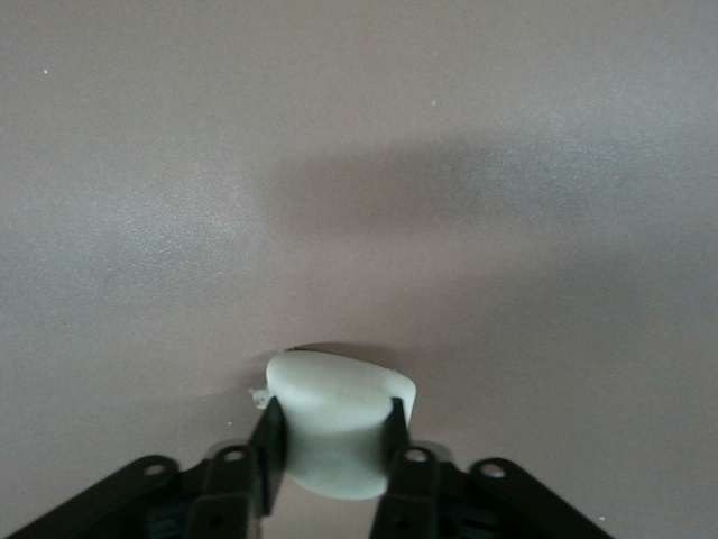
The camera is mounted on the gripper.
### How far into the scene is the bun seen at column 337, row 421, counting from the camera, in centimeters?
14.0cm

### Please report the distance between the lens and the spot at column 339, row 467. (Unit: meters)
0.141m

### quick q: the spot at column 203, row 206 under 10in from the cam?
yes

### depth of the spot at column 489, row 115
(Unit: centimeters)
16.0cm

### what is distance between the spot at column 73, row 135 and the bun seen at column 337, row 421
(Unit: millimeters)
136mm

